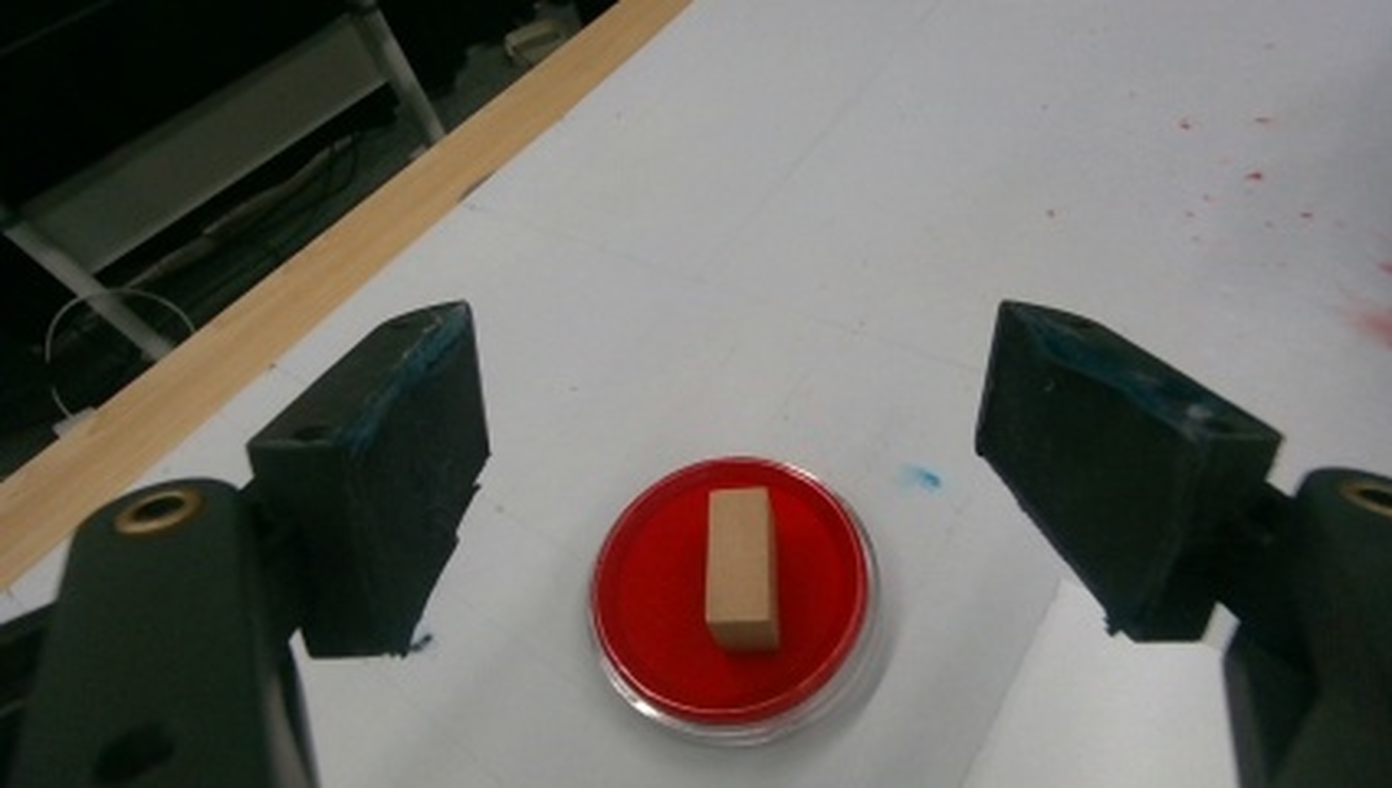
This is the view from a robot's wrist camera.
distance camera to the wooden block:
18 centimeters
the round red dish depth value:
18 centimeters
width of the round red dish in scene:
8 centimeters
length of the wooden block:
4 centimeters
